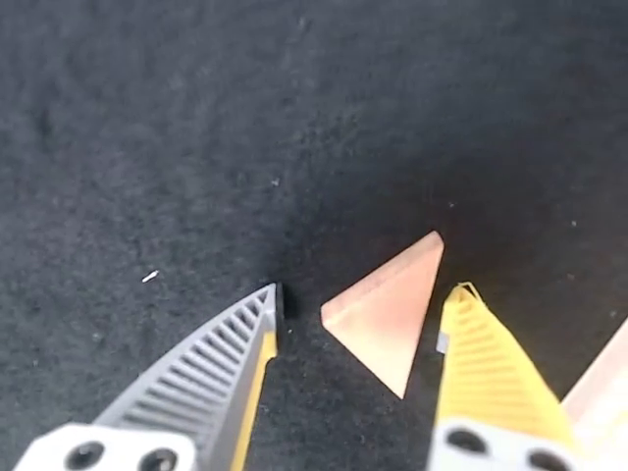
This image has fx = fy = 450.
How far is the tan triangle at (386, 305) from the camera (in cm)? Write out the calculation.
Real span ≈ 2.2 cm
Edge pixels: (340, 293), (424, 316)
Span in pixels = √((424 - 340)² + (316 - 293)²) = 87 px
Distance = focal length · real span / span in pixels = 450 · 2.2 / 87 = 11.4 cm
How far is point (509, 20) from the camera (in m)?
0.080
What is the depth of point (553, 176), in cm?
9.4
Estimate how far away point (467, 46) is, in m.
0.083
